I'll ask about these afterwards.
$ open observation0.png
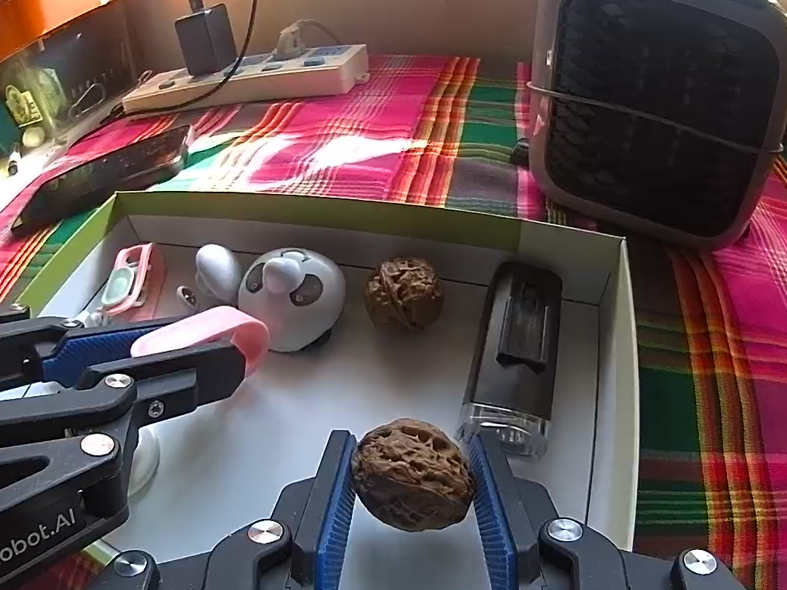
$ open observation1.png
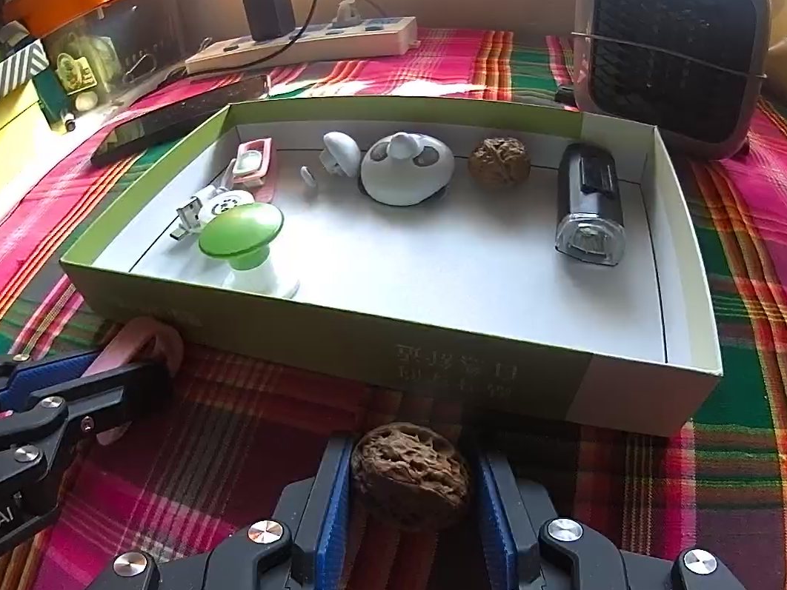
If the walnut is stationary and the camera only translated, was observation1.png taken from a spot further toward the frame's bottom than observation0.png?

no

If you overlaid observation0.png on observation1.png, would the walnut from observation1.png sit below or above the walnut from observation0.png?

below

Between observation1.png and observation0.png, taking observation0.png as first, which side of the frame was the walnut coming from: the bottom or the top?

the top

